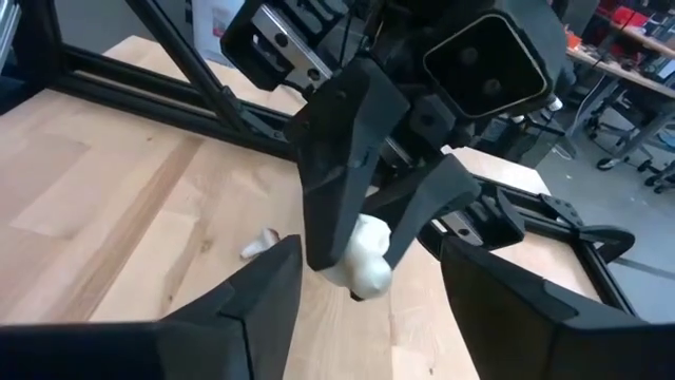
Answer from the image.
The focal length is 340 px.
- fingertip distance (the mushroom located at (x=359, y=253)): 0.4 inches
